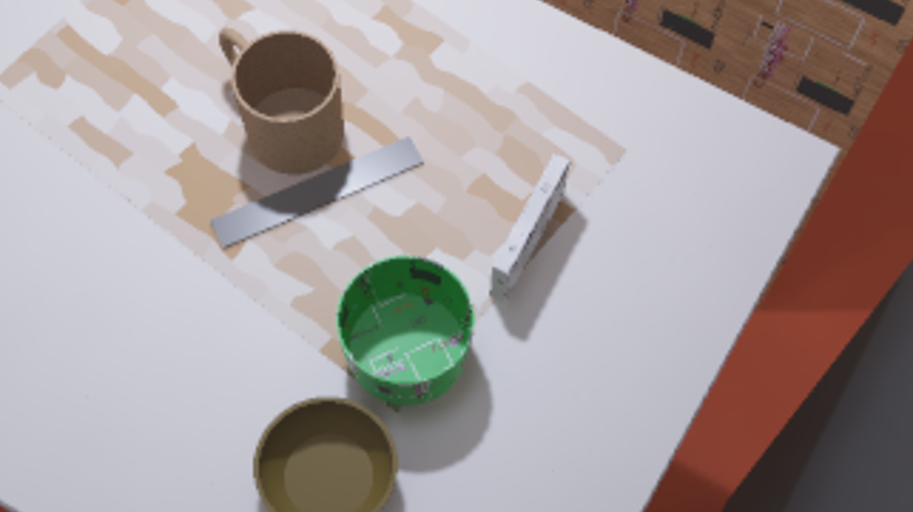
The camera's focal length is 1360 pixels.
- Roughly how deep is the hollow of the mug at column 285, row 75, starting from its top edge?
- 7.6 cm
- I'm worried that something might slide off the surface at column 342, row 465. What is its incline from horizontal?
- 0 deg
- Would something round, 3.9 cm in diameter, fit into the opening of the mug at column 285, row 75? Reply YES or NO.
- YES
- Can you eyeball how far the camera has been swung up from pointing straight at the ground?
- 25 deg
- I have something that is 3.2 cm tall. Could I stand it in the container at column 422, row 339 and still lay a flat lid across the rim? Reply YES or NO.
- YES
